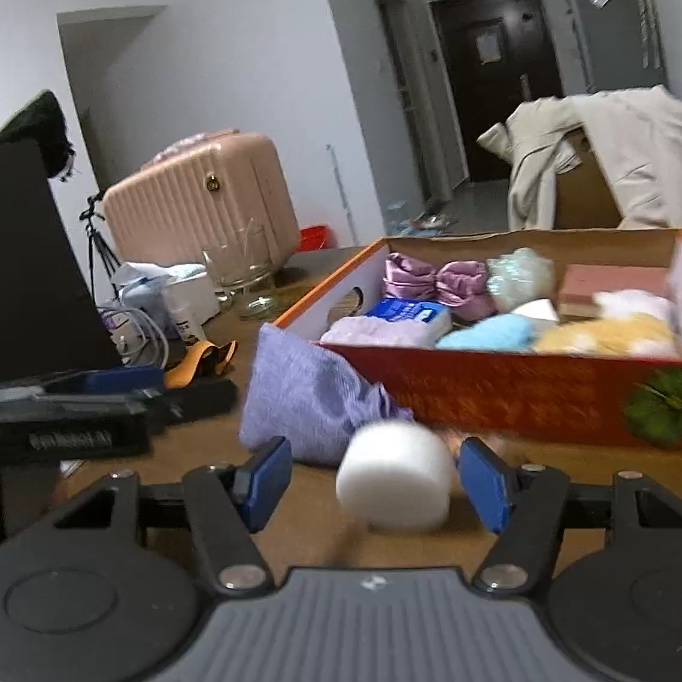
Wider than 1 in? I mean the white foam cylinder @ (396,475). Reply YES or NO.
YES.
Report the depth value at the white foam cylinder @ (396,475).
20.9 cm.
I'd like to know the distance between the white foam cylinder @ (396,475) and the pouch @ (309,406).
9.0 cm.
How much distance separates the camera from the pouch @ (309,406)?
27.9 cm.
